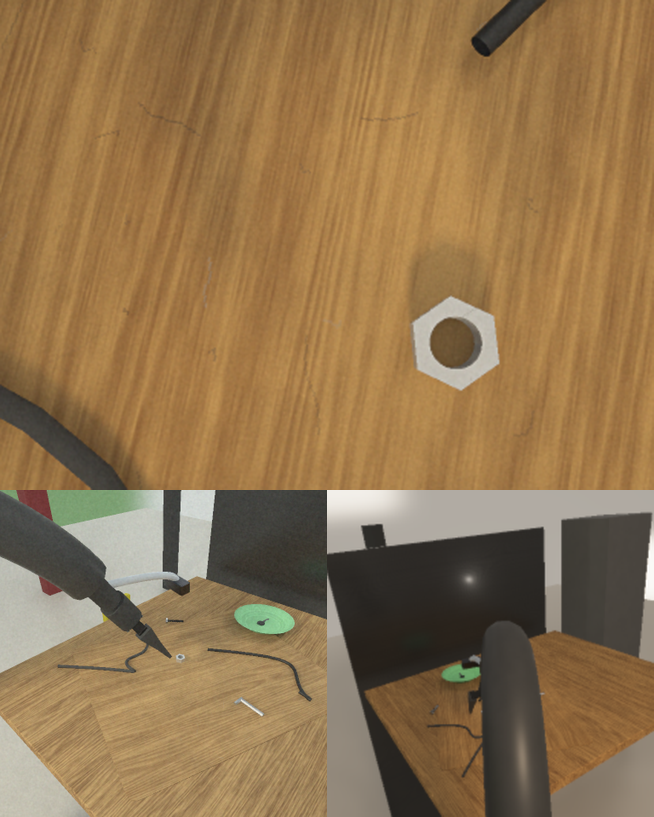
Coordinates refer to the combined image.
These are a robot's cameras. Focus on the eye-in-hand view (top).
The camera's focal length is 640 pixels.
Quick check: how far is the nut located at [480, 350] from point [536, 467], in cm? Best guess: 3.3 cm.
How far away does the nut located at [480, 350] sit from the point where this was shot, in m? Roughly 0.153 m.
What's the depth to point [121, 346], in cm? About 16.7 cm from the camera.
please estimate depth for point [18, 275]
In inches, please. That's 6.7 in.
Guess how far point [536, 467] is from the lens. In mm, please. Roughly 158 mm.
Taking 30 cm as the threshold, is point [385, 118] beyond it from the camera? No
